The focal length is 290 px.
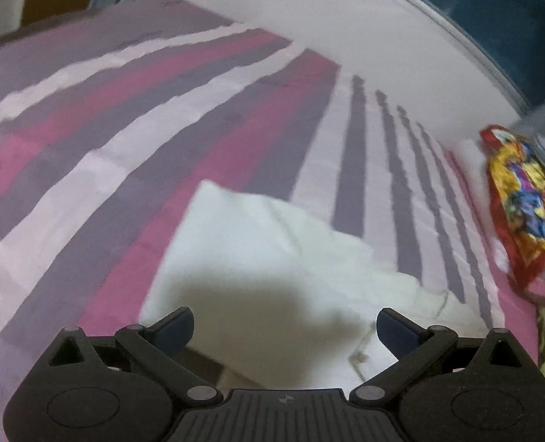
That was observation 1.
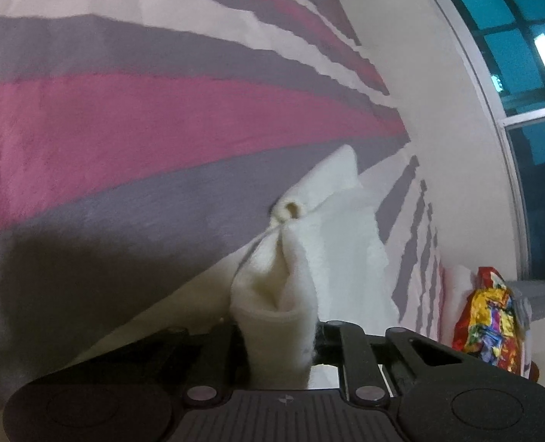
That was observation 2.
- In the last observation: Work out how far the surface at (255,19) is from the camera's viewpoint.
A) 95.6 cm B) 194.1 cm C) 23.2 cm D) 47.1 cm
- C
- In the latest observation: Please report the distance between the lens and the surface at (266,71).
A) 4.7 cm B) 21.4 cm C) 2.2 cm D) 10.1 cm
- B
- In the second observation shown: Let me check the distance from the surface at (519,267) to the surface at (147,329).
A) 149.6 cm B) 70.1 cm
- A
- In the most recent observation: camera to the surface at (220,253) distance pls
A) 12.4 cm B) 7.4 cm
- A
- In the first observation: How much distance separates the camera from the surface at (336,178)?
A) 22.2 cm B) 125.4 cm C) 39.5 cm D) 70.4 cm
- C
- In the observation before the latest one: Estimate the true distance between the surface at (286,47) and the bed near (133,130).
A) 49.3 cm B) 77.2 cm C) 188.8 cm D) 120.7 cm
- B
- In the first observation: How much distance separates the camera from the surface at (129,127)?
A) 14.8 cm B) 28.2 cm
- B
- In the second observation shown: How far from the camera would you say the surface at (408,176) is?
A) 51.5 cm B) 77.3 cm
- B
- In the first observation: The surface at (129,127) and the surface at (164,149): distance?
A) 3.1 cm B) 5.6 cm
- B
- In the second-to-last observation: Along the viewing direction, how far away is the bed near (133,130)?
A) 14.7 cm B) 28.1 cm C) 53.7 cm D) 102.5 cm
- B
